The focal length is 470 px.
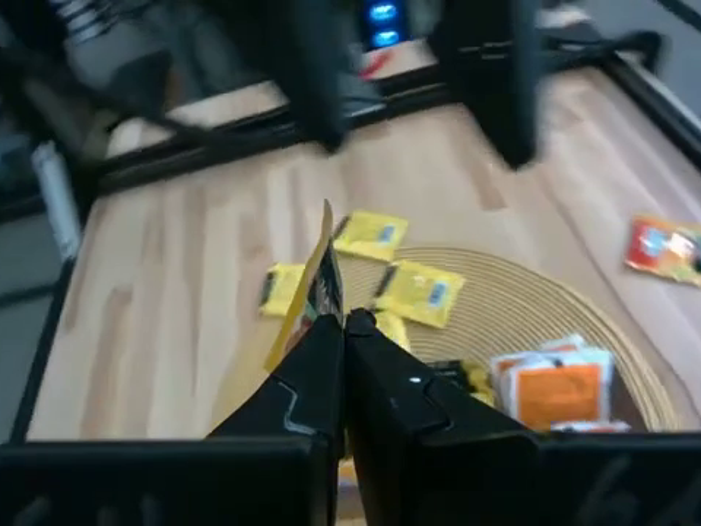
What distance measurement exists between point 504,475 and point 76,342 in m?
0.585

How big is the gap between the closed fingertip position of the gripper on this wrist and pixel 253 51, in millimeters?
80

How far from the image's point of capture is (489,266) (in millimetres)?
485

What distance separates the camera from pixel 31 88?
54.4cm

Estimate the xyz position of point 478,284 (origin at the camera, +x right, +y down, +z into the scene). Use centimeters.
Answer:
(12.2, 2.0, 47.5)

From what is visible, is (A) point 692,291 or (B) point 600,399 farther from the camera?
(A) point 692,291

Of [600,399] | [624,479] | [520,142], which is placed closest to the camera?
[624,479]

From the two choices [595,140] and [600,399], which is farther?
[595,140]

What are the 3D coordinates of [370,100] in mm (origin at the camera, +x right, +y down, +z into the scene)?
(25, -220, 646)

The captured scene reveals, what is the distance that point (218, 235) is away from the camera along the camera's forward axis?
583 mm

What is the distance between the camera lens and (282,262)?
21.19 inches

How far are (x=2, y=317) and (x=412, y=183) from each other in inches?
72.17

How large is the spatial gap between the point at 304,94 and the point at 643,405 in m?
0.386

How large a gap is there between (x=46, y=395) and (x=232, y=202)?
31.3 cm

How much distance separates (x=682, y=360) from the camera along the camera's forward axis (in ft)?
1.317

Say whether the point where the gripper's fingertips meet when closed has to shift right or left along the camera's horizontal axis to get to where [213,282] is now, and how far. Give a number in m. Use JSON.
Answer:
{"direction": "left", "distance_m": 0.157}

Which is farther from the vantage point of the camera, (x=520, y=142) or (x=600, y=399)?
(x=600, y=399)

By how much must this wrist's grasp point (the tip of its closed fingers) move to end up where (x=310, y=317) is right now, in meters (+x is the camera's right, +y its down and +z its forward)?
(-0.010, -0.004, 0.009)

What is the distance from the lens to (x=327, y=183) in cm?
60.4

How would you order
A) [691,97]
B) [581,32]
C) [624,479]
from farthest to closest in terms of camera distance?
[691,97] > [581,32] > [624,479]

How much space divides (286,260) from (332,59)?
43.8 cm

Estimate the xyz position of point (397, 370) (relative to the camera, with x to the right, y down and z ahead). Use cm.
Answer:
(0.7, 1.7, 7.8)

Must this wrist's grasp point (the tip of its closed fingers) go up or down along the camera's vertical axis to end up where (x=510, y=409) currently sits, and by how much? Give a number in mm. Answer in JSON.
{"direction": "down", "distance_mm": 85}

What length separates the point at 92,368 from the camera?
0.494 metres

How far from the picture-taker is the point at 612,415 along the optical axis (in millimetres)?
336

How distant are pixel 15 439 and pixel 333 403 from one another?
539mm

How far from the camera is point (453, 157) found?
592 millimetres
